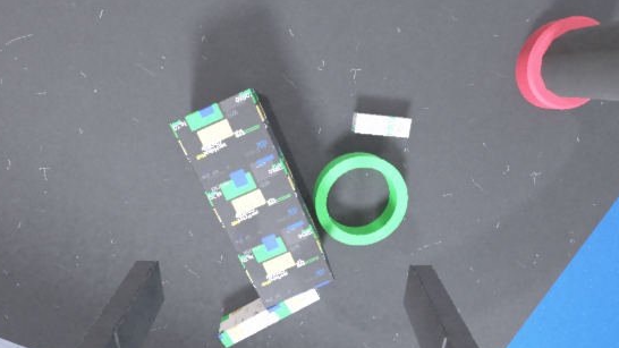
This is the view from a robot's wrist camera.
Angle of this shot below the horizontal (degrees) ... 76
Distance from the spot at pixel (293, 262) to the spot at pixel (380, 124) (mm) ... 164
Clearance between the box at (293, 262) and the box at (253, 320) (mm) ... 23
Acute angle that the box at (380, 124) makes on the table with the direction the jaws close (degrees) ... 5
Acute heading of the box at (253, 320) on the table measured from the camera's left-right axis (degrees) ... 28
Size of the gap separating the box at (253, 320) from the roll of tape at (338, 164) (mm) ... 57
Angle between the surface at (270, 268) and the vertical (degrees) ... 90
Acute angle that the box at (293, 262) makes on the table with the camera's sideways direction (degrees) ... 67
